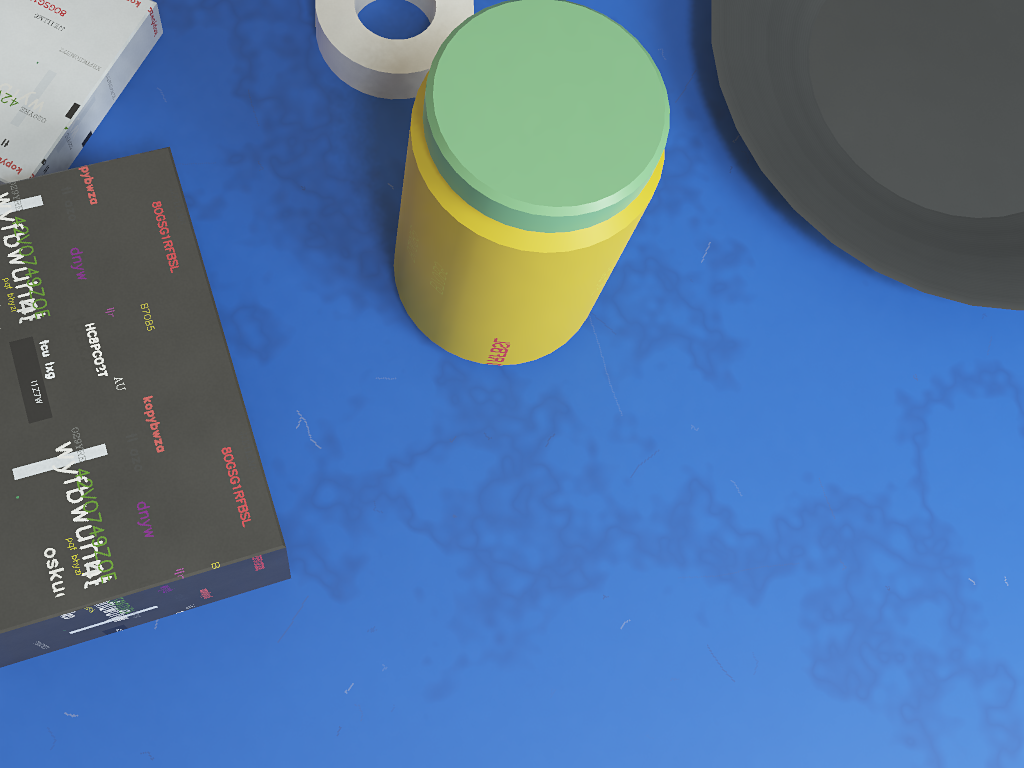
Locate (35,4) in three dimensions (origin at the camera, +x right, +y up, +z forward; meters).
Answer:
(-0.177, 0.141, 0.472)

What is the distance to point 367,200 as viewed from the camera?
0.489 metres

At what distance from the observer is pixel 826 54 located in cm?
53.5

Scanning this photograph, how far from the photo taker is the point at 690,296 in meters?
0.496

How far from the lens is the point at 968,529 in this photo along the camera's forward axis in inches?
18.96

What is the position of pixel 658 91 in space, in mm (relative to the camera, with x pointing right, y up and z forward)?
(43, 86, 372)

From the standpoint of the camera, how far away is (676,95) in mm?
523

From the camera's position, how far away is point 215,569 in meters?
0.383

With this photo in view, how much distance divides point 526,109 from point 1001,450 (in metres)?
0.250

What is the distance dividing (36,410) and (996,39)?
16.52 inches

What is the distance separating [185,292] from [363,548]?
0.110m

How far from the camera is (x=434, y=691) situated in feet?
1.431

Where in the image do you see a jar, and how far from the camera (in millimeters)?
[525, 176], 357 millimeters

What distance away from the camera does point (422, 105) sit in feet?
1.244

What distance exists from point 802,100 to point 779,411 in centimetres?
13.3

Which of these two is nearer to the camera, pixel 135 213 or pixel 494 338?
pixel 135 213

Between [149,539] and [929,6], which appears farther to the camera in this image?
[929,6]
